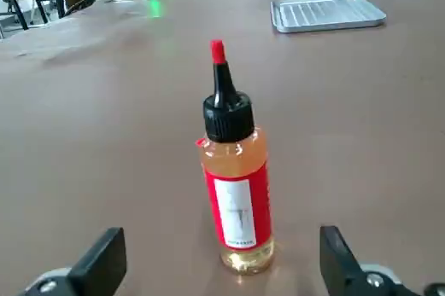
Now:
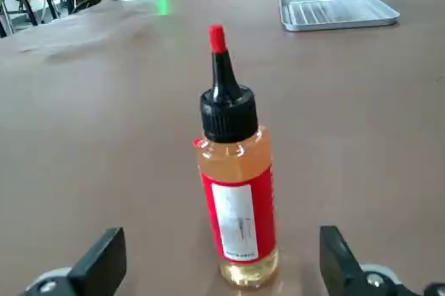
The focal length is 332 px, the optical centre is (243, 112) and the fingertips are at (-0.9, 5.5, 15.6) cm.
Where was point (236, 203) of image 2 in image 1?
[236, 196]
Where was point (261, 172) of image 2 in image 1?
[258, 168]
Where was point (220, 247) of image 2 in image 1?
[222, 237]
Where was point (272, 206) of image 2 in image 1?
[267, 197]
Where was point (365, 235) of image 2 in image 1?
[354, 225]
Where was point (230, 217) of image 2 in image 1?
[230, 209]
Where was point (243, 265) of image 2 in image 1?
[243, 252]
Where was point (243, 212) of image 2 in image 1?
[242, 204]
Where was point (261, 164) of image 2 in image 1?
[258, 160]
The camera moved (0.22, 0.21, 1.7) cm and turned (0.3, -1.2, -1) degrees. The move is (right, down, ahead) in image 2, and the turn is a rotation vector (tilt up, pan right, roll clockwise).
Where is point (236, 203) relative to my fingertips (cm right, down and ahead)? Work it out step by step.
Match in image 1: (236, 196)
Lens distortion: small
Without the rotation = (236, 196) rotated by (-0.3, 1.2, 1) degrees = (241, 198)
Parallax in x = 241 − 236 = 5 px, too small to triangulate
Estimated depth ≈ 13.9 cm
Right of the camera = (x − centre x) × depth ÷ focal length = (236 − 243) × 13.9 ÷ 332 = -0.3 cm
Down from the camera = (y − centre y) × depth ÷ focal length = (203 − 112) × 13.9 ÷ 332 = 3.8 cm
Offset = (right, down, depth) − fingertips = (-0.3, 3.8, 13.9) − (-0.9, 5.5, 15.6) = (0.6, -1.7, -1.7) cm
Between the fingers? no
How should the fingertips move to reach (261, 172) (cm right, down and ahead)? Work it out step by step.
Match in image 1: (258, 168)
Lens distortion: small
Without the rotation = (258, 168) rotated by (-0.3, 1.2, 1) degrees = (264, 170)
Parallax in x = 264 − 261 = 3 px, too small to triangulate
Estimated depth ≈ 13.7 cm
Right of the camera = (x − centre x) × depth ÷ focal length = (261 − 243) × 13.7 ÷ 332 = 0.7 cm
Down from the camera = (y − centre y) × depth ÷ focal length = (172 − 112) × 13.7 ÷ 332 = 2.5 cm
Offset = (right, down, depth) − fingertips = (0.7, 2.5, 13.7) − (-0.9, 5.5, 15.6) = (1.6, -3.0, -1.9) cm
Between the fingers? no
